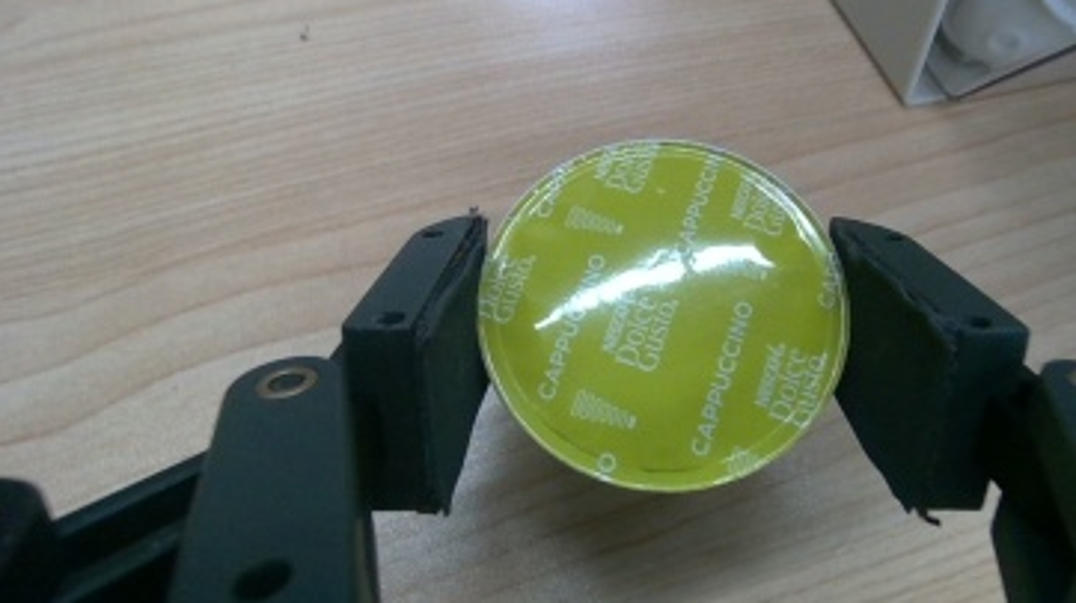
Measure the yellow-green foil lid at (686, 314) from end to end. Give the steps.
Actual size ≈ 5.0 cm
Edges: (480, 314), (845, 314)
Size in the image = 845 − 480 = 365 px
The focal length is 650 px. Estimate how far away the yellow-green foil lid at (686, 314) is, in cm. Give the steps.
Distance = focal length × actual size ÷ size in the image = 650 × 5.0 ÷ 365 = 8.9 cm
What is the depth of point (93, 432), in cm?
12.6
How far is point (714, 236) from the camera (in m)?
0.088
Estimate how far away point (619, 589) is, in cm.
11.7
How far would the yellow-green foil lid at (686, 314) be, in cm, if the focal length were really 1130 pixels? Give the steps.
Distance = focal length × actual size ÷ size in the image = 1130 × 5.0 ÷ 365 = 15.5 cm
